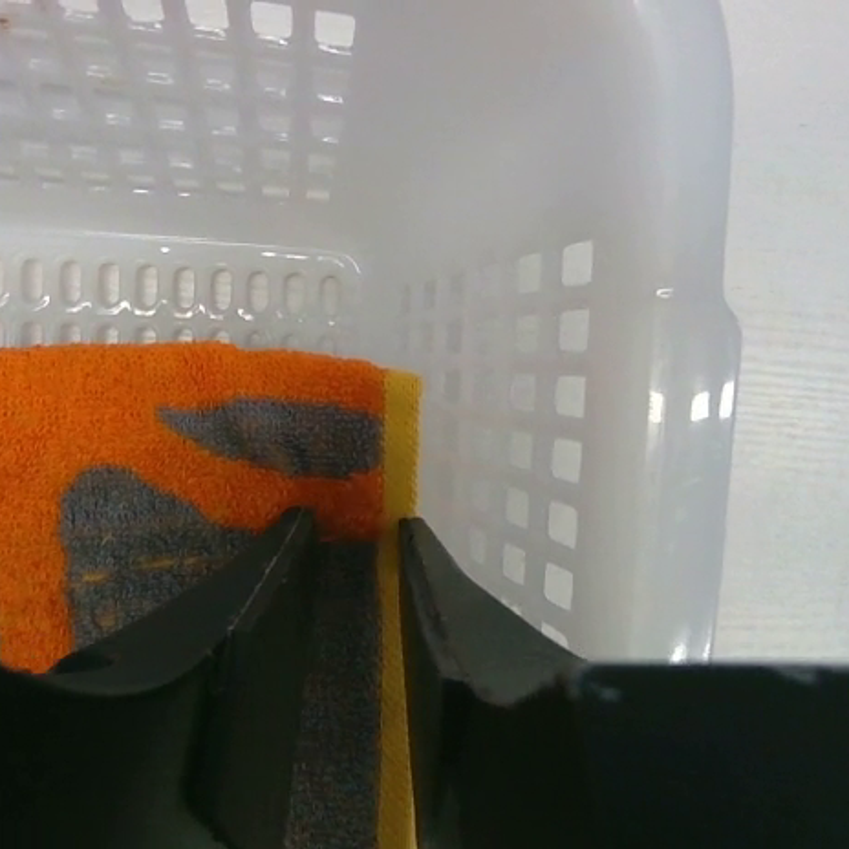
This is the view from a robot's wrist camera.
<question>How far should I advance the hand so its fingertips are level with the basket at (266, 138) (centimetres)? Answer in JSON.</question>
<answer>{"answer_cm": 6.4}</answer>
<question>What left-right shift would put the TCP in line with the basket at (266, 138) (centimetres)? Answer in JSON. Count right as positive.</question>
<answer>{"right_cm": -2.0}</answer>
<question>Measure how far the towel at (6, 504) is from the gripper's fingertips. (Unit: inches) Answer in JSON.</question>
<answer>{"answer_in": 2.7}</answer>
